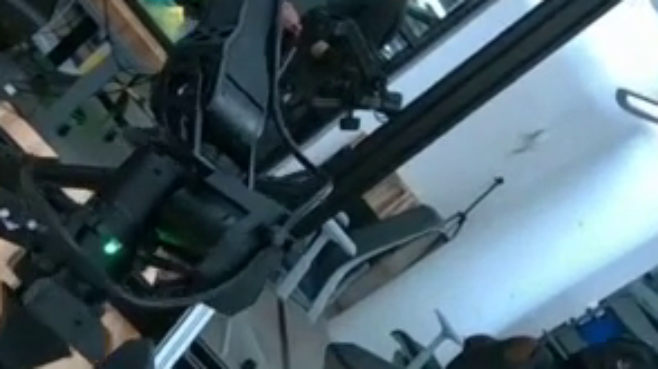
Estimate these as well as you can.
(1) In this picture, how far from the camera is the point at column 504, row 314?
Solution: It's about 483.8 cm away.
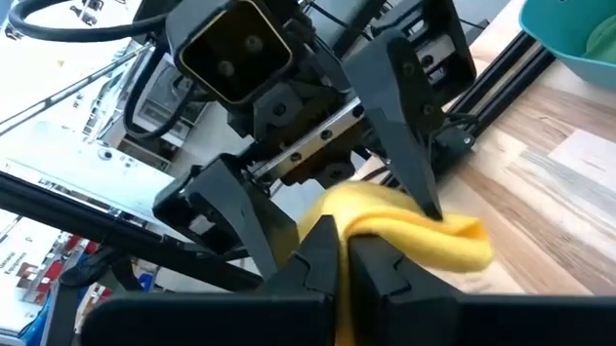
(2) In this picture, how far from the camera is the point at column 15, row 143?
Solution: It's about 331.8 cm away.
